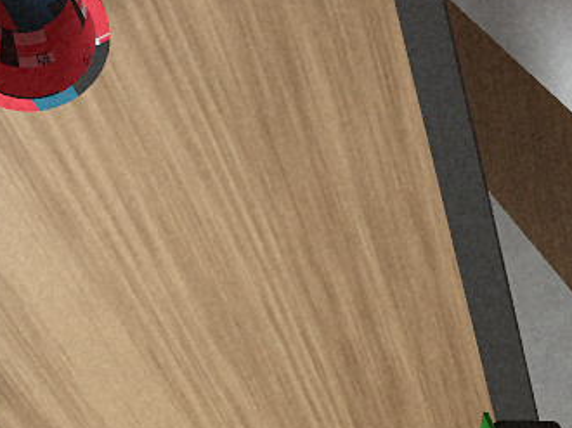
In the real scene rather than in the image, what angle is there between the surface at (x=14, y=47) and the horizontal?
86 degrees
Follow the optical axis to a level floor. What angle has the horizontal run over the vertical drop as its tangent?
40 degrees
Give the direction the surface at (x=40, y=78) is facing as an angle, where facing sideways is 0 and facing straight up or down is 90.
2 degrees
